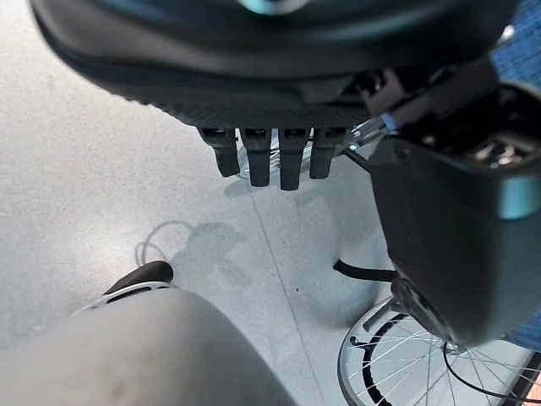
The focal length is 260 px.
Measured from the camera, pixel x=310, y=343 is 710mm away.
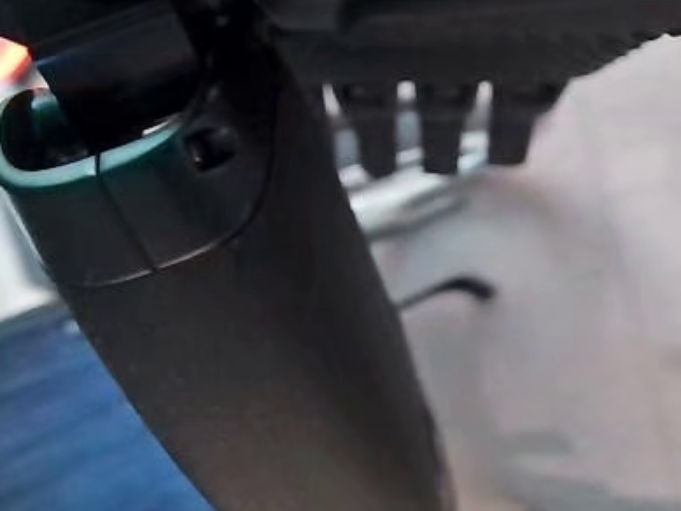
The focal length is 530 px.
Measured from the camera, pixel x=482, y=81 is 77mm away.
